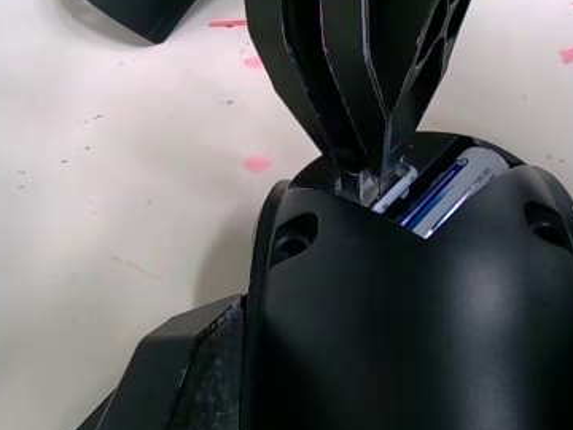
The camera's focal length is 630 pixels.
Depth check: which is nearer the camera, the surface at (212, 207) or the surface at (209, 317)?
the surface at (209, 317)
Check whether the distance from the camera to the surface at (38, 424) exceeds 60 mm. (Y/N)
Y
What distance is the surface at (406, 376) from the camera at? (Unit: millimetres) Roughly is fine.
88 mm
